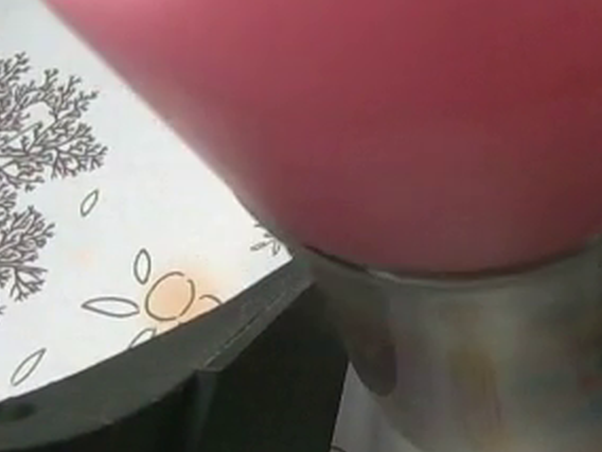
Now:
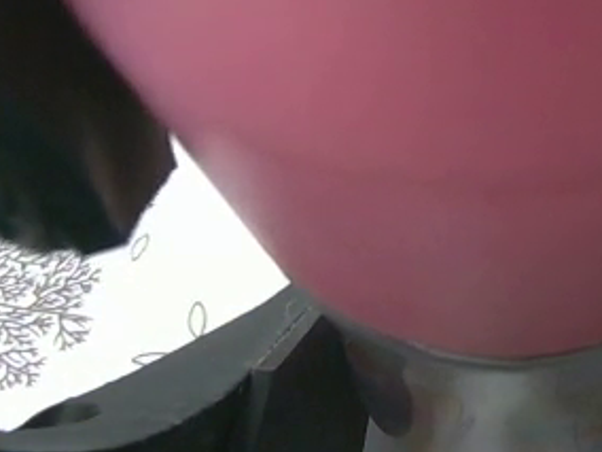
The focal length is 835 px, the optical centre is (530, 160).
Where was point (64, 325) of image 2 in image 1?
[20, 277]
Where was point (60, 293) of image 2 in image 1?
[16, 248]
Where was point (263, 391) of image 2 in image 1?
on the gripper
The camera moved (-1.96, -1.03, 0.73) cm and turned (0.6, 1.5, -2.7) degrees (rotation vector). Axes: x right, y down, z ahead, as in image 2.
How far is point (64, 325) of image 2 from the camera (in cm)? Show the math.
Match in image 1: (20, 277)
Lens distortion: too large to triangulate
Depth ≈ 14.9 cm
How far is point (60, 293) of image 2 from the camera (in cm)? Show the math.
Match in image 1: (16, 248)
Lens distortion: too large to triangulate
Depth ≈ 15.2 cm
